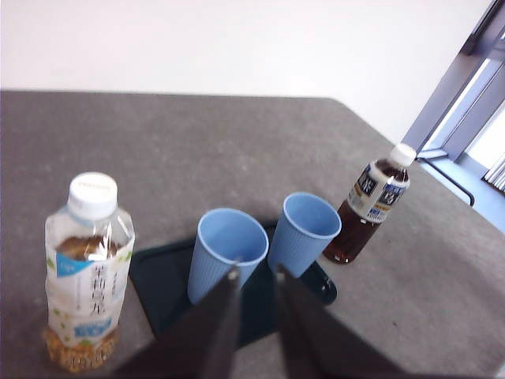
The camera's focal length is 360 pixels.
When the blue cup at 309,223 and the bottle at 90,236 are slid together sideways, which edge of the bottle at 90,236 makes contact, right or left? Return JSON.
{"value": "right"}
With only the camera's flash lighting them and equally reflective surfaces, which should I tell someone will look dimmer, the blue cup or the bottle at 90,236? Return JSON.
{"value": "the blue cup"}
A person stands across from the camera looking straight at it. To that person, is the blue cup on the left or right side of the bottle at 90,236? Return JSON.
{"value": "left"}
